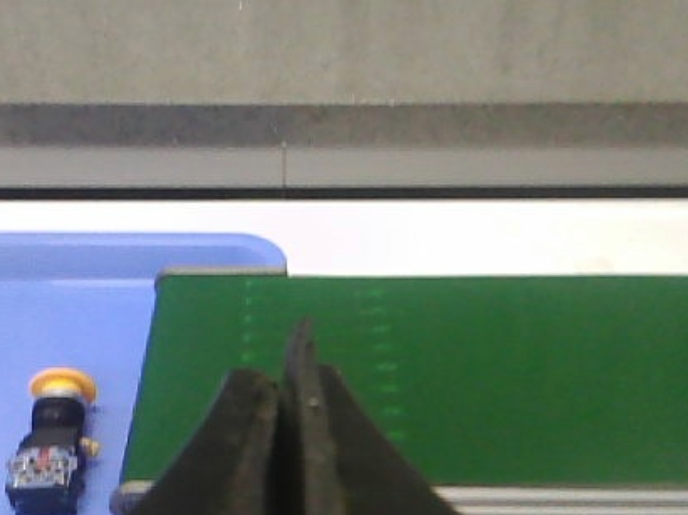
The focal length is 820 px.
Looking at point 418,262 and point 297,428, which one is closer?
point 297,428

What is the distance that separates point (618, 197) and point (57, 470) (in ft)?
1.603

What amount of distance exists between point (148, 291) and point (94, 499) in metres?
0.173

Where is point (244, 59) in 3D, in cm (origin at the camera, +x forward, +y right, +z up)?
(66.6, -8.1, 16.1)

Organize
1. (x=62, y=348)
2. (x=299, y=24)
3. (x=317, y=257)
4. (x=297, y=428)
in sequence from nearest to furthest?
(x=297, y=428) < (x=62, y=348) < (x=317, y=257) < (x=299, y=24)

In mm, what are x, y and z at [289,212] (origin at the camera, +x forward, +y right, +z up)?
(662, -44, 36)

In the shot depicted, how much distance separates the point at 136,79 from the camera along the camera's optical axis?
630 mm

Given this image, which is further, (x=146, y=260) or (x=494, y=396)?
(x=146, y=260)

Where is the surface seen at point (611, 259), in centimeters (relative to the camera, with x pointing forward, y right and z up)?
(63.8, 19.9, -0.1)

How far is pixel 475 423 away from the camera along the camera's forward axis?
41.6cm

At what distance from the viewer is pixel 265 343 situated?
0.450 meters

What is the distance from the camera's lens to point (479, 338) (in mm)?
460

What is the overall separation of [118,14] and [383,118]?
0.277 metres

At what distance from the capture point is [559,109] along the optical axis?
2.073ft

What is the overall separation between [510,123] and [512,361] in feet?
0.815

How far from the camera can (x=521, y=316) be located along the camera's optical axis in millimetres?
476

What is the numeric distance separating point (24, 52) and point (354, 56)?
0.271 metres

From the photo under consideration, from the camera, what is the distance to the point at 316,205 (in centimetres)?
67.0

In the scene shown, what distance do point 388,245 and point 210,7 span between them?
292mm

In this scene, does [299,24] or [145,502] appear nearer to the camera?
[145,502]

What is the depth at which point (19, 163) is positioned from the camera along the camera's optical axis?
63.6 centimetres

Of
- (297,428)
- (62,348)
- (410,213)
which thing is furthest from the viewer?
(410,213)

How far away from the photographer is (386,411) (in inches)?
16.50
